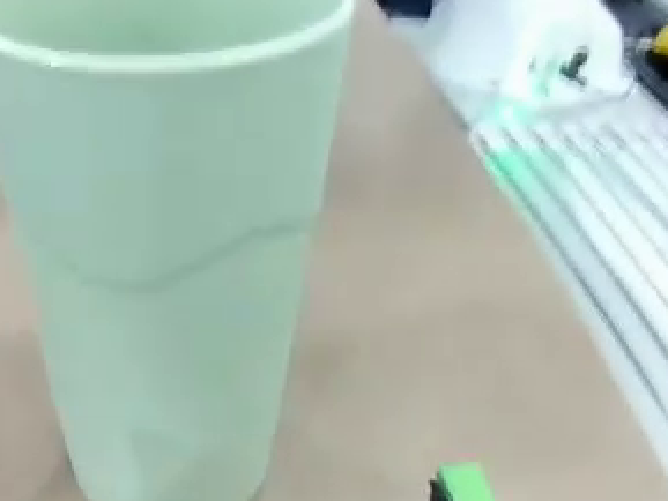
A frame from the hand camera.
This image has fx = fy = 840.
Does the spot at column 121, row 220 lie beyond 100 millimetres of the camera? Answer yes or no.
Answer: yes
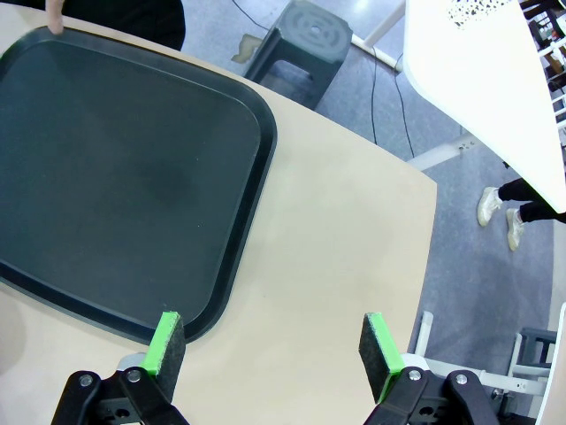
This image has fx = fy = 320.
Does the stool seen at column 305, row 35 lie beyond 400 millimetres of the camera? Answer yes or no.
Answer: yes
